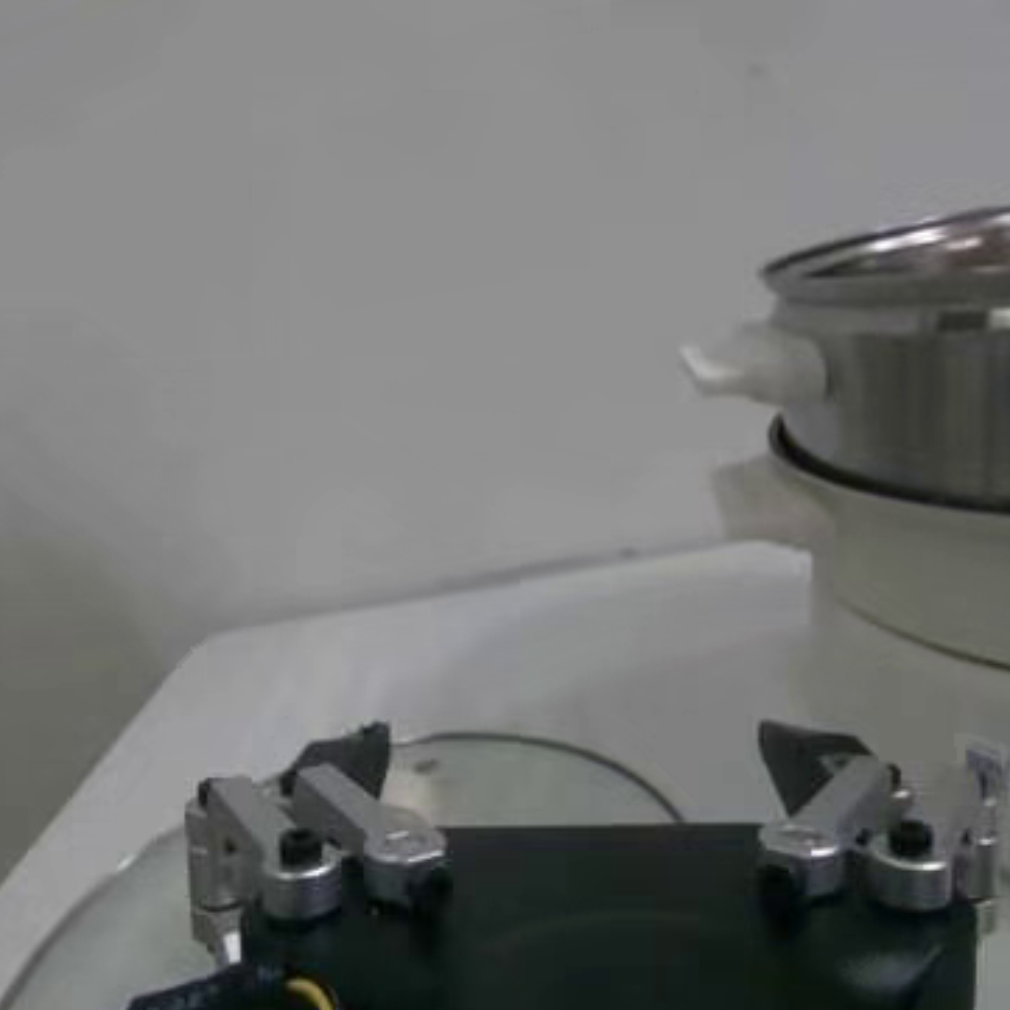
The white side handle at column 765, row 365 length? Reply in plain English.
I'd guess 5.2 centimetres.

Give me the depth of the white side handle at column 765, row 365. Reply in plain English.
Depth: 33.4 centimetres.

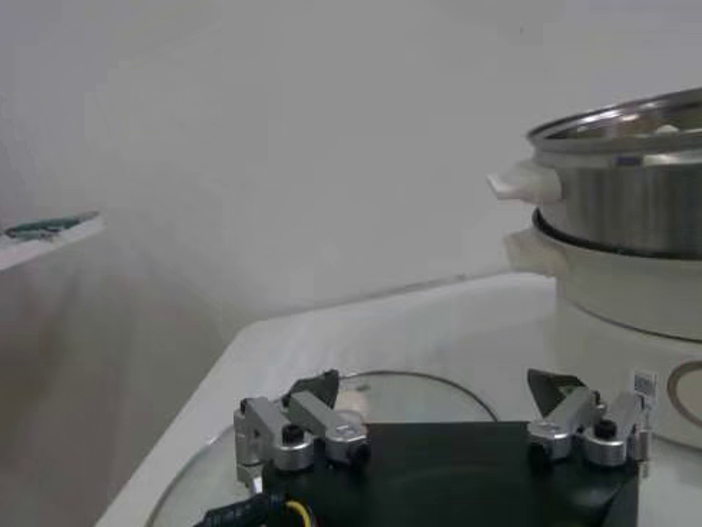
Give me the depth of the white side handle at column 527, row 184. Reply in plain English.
Depth: 33.8 centimetres.

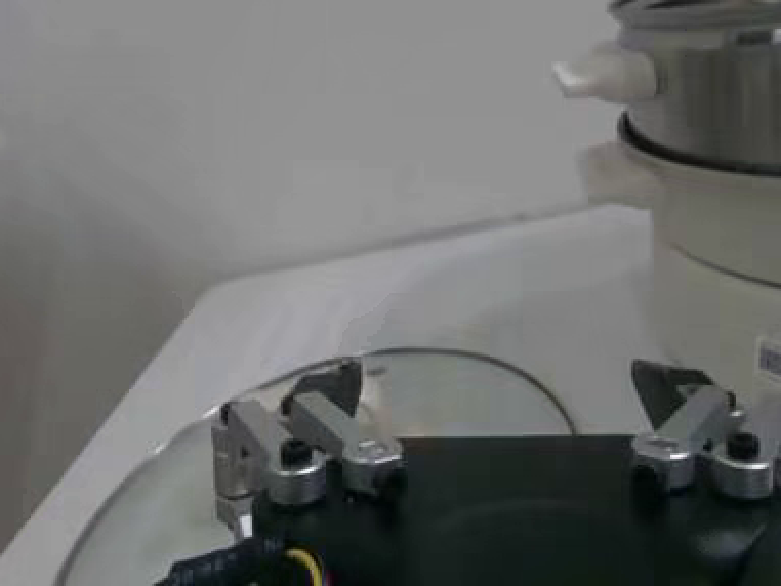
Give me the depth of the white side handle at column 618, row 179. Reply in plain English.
Depth: 37.3 centimetres.

